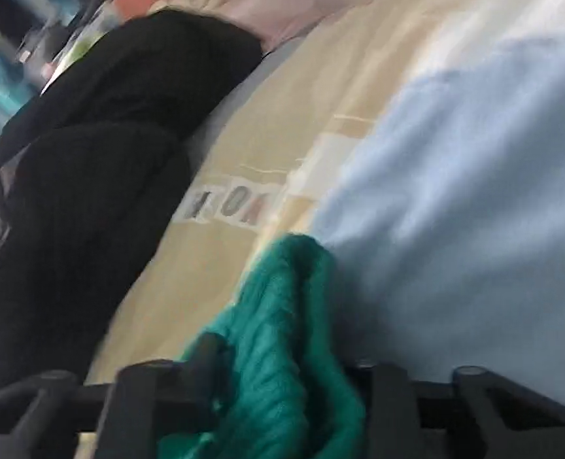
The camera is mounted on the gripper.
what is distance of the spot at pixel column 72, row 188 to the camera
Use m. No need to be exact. 0.35 metres.
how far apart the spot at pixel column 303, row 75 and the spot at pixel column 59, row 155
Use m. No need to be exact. Just about 0.21 metres.
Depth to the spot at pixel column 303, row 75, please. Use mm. It's 378 millimetres away.
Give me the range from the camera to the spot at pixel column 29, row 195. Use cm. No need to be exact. Somewhere near 34 centimetres.
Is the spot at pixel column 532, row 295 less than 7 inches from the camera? Yes
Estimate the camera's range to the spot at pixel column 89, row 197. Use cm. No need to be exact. Maybe 36 centimetres.
